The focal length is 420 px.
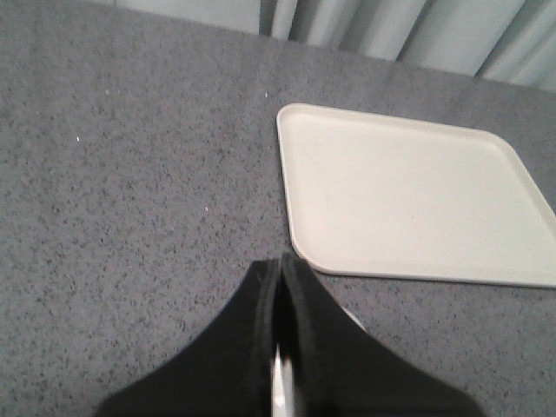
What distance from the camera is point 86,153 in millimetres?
374

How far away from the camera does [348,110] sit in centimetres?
49.5

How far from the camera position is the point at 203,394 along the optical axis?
0.195 ft

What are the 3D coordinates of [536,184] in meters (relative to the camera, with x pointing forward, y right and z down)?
(0.513, 0.307, -0.005)

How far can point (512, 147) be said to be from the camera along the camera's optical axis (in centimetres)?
55.4

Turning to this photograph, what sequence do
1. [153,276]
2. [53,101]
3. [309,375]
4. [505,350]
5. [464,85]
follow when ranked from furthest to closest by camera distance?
[464,85] → [53,101] → [505,350] → [153,276] → [309,375]

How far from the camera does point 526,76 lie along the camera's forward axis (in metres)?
0.681

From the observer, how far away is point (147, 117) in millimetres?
422

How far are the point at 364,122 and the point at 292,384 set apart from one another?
439mm

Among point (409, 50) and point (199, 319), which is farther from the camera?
point (409, 50)

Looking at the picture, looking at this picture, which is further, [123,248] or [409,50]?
[409,50]

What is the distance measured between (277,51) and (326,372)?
545 millimetres

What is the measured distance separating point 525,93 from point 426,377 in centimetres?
72.4

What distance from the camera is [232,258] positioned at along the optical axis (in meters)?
0.342

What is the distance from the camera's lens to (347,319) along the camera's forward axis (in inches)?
3.36

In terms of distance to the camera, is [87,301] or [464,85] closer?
[87,301]

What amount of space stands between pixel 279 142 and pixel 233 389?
0.377 meters

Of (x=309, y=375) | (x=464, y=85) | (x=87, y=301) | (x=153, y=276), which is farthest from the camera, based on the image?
(x=464, y=85)

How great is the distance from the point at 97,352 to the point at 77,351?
0.012 meters

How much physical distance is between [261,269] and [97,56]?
0.435m

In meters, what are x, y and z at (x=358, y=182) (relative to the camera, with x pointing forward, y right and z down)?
(0.435, 0.081, -0.006)

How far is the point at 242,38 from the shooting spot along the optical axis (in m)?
0.567

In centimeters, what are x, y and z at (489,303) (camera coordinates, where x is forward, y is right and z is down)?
(37.7, 18.5, 10.0)
